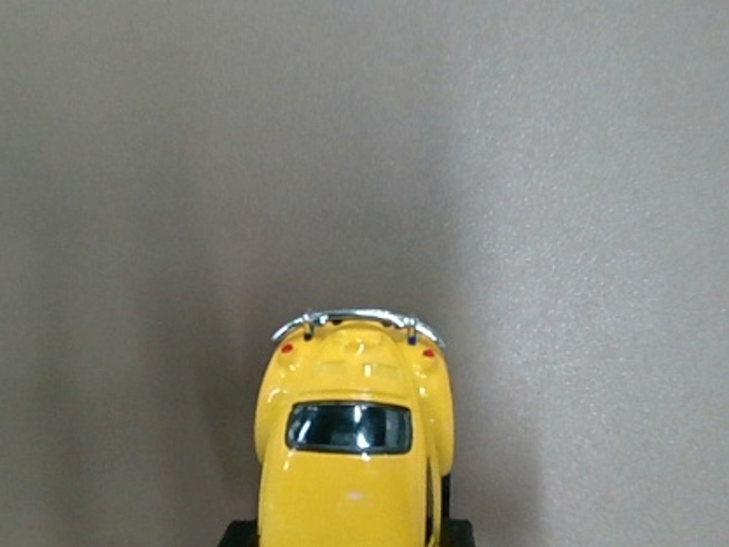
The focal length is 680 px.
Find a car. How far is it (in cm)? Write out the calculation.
Position in the image: (355, 411)
Edge pixels: (260, 509), (443, 515)
Apparent size = √((443 − 260)² + (515 − 509)²) = 183 px
Actual size ≈ 3.8 cm
Distance = focal length × actual size / apparent size = 680 × 3.8 / 183 = 14.1 cm
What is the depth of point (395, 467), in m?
0.136
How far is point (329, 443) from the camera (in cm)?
13.7
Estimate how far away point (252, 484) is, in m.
0.168
